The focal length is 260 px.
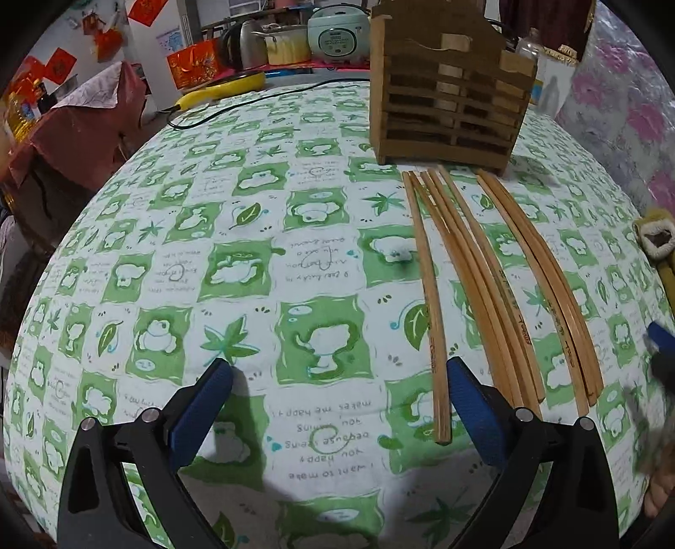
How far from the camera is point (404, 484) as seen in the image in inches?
3.25

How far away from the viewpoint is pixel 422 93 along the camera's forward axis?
0.158m

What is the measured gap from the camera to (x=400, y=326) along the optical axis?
0.125 meters

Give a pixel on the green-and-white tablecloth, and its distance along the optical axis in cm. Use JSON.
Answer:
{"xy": [253, 262], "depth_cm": 14.6}

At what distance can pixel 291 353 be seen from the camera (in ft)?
0.382

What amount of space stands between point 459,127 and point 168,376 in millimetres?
280

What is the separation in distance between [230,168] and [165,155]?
5.81 inches

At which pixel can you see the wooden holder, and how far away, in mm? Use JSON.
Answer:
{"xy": [447, 89], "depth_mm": 152}

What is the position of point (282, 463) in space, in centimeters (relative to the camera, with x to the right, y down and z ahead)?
(-2.3, 7.2, 8.8)

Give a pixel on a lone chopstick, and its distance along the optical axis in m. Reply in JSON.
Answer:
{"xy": [430, 304], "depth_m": 0.131}

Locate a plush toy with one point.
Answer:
(654,237)

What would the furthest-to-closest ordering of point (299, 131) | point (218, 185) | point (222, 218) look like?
point (299, 131)
point (218, 185)
point (222, 218)

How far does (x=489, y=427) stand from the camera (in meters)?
0.066

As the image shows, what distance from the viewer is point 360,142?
23.6 cm

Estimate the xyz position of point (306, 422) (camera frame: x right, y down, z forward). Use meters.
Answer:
(-0.014, 0.057, 0.099)

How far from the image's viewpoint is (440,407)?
10.1 centimetres

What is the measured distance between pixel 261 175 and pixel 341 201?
0.079m

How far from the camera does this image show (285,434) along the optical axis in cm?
9.5

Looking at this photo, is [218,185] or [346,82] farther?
[346,82]

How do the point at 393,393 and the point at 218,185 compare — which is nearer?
the point at 393,393

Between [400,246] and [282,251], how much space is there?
0.236 ft
